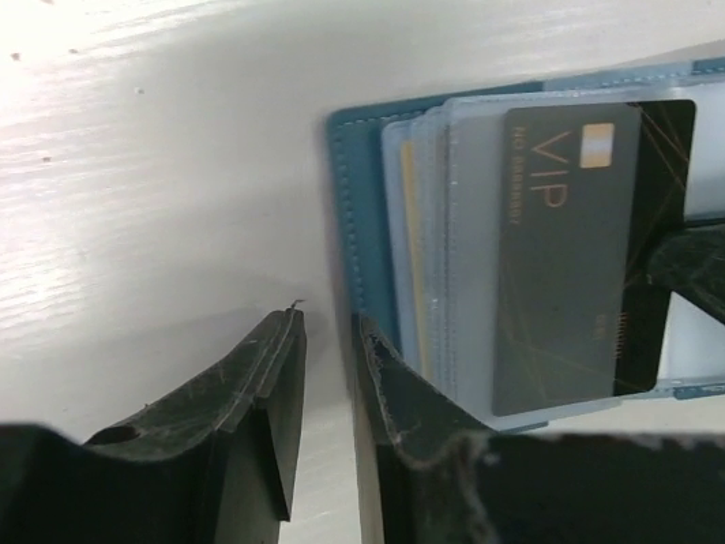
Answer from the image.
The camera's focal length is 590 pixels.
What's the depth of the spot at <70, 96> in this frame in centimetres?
It's about 13 cm away.
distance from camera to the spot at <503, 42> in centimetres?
It's roughly 15 cm from the lens.
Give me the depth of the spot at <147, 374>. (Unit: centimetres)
It's about 15 cm away.
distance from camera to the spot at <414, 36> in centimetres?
The spot at <414, 36> sits about 14 cm away.
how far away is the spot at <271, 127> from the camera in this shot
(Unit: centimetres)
The depth is 14 cm.
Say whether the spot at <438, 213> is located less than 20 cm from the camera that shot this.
Yep
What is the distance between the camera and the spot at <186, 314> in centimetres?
Close to 15 cm.
